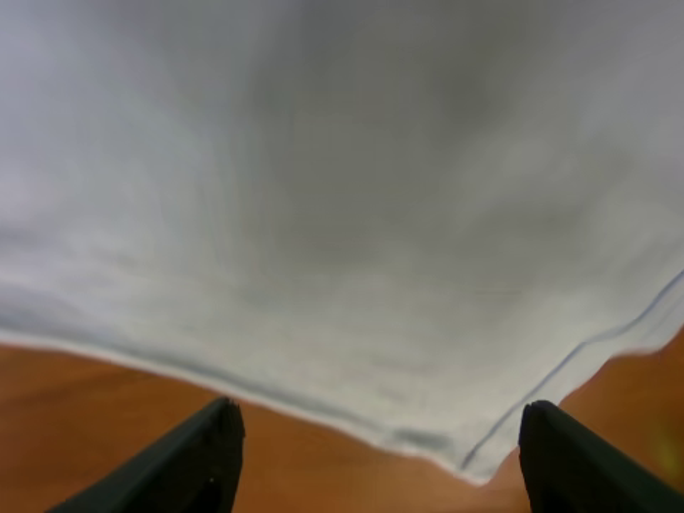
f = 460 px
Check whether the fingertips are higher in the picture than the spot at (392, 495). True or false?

True

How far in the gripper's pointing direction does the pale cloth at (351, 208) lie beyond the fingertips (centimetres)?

6.6

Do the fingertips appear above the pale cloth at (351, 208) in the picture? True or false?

False

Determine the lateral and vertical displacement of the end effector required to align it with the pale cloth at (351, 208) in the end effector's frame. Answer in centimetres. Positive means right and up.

(-0.9, 2.4)

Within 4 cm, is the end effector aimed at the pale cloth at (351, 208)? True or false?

True

